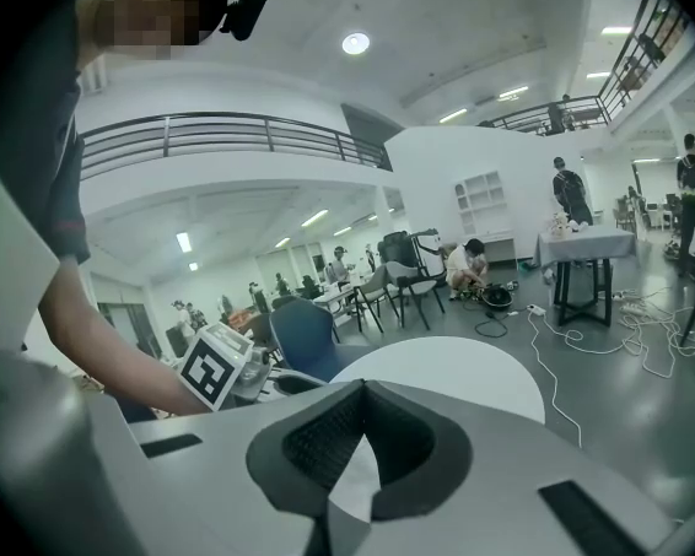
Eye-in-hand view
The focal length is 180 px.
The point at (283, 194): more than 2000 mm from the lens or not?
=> Yep.
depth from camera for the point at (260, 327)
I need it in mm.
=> 2416 mm.
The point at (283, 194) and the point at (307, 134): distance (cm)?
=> 145.3 cm.
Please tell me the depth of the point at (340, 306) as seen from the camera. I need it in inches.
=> 162.7 in.
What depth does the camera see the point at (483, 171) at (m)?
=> 3.526 m.
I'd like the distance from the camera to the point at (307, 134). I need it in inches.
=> 138.5 in.
